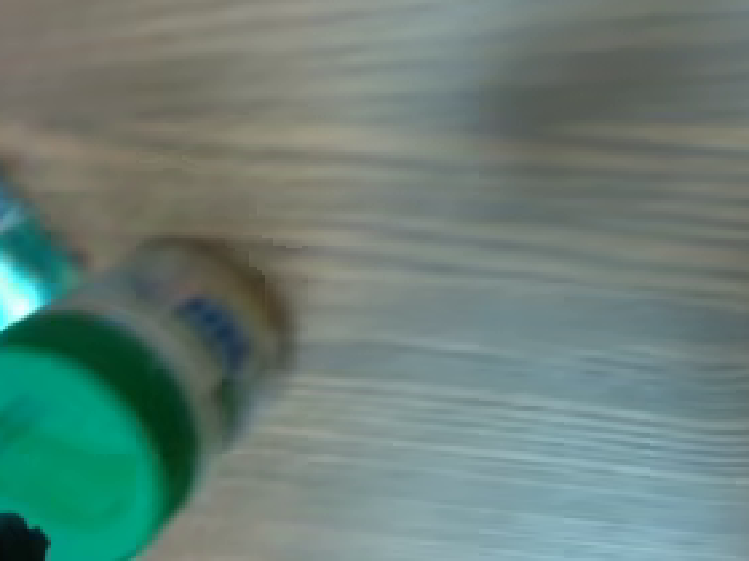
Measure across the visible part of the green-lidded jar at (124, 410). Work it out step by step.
True span ≈ 6.0 cm
Endpoints: (16, 323), (203, 474)
Span in the image = √((203 - 16)² + (474 - 323)²) = 240 px
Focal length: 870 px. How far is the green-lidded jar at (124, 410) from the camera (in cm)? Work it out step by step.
Distance = focal length · true span / span in the image = 870 · 6.0 / 240 = 21.8 cm
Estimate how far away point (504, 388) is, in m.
0.277
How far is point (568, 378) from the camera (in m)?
0.272
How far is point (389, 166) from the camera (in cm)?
26.1
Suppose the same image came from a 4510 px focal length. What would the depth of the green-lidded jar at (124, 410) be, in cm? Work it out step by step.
Distance = focal length · true span / span in the image = 4510 · 6.0 / 240 = 112.8 cm
